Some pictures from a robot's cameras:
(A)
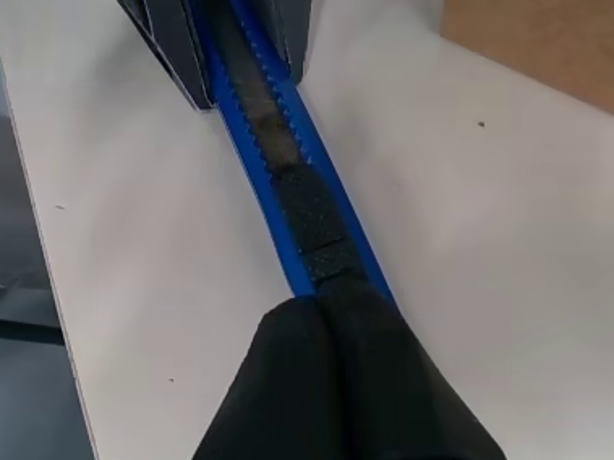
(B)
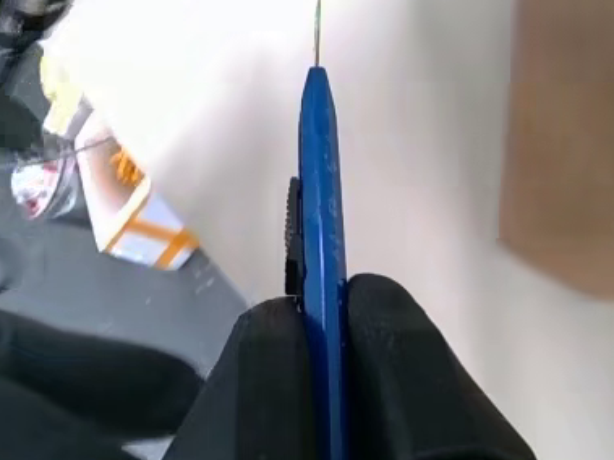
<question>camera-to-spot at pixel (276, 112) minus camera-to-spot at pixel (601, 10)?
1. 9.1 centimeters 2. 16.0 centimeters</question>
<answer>2</answer>
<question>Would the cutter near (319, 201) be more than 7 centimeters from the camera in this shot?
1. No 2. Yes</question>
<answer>2</answer>
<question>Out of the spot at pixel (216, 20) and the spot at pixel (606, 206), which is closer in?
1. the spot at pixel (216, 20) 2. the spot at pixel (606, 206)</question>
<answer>2</answer>
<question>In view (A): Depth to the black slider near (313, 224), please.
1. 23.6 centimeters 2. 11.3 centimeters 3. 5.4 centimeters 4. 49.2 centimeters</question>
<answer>2</answer>
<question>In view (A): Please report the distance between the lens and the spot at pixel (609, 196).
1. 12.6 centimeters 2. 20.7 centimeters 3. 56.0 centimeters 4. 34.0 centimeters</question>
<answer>1</answer>
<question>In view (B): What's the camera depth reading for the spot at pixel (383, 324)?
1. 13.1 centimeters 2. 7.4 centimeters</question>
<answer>2</answer>
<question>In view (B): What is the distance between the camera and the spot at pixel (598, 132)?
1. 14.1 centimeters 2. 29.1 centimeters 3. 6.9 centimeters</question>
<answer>1</answer>
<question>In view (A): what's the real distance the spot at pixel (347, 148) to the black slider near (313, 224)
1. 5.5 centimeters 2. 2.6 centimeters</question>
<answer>2</answer>
